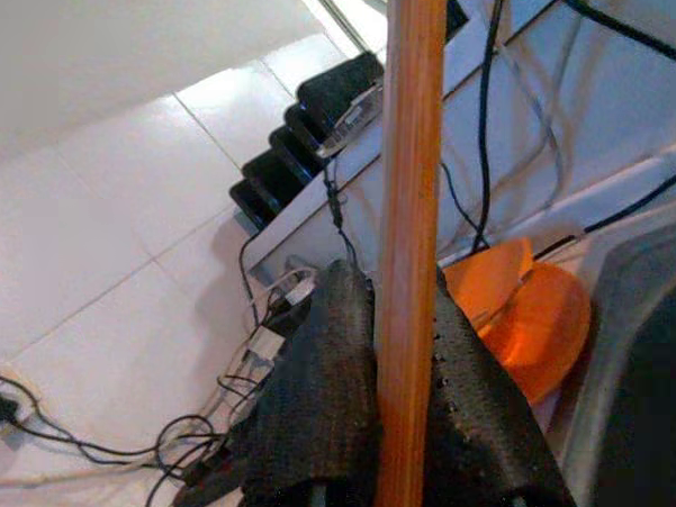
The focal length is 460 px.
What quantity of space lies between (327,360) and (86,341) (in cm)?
79.6

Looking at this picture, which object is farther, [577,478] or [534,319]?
[534,319]

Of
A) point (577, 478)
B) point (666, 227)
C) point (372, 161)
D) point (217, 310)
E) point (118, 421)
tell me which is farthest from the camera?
point (217, 310)

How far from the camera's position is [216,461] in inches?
24.05

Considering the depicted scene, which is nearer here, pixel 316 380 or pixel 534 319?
pixel 316 380

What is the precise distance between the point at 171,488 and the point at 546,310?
2.148 feet

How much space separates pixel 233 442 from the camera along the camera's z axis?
23.38 inches

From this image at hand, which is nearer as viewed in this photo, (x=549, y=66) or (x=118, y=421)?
(x=549, y=66)

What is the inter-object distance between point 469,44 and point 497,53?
0.029m

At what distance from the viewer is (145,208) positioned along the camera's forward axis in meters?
0.862

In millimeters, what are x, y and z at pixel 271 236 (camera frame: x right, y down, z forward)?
(-121, -31, 812)

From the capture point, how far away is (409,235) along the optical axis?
0.213 feet

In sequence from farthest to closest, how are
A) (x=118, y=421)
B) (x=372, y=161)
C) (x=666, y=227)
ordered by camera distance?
(x=118, y=421), (x=372, y=161), (x=666, y=227)

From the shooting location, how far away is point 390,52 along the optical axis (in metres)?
0.072

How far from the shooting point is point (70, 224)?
788 millimetres

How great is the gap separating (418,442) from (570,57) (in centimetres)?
40.9

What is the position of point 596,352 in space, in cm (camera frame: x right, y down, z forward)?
(18.0, 6.9, 30.7)

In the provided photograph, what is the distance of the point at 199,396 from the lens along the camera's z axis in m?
0.793

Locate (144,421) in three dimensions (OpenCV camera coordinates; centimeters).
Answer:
(-31.7, 27.5, 73.7)

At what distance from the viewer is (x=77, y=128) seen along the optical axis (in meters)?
0.851

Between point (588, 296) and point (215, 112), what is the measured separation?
0.886 meters

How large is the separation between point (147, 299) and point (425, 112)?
82.7 centimetres

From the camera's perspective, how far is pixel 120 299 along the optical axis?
78.5 cm
